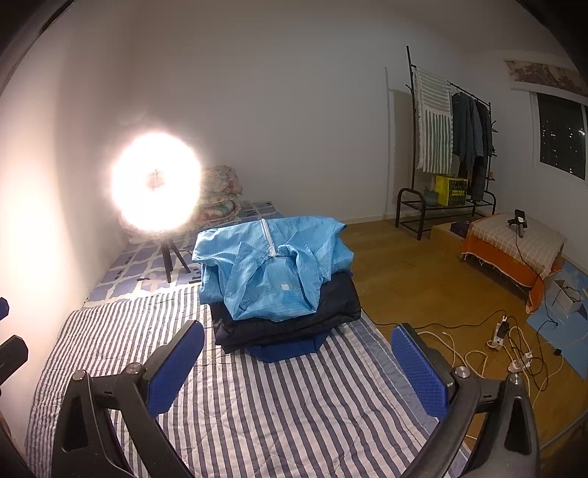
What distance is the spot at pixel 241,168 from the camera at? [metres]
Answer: Around 1.619 metres
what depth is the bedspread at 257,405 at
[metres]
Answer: Around 0.332 metres
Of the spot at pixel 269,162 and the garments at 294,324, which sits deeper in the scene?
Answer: The spot at pixel 269,162
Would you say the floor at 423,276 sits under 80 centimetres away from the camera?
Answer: No
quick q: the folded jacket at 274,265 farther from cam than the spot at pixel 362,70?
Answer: No
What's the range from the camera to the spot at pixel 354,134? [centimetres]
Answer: Around 177.4 centimetres
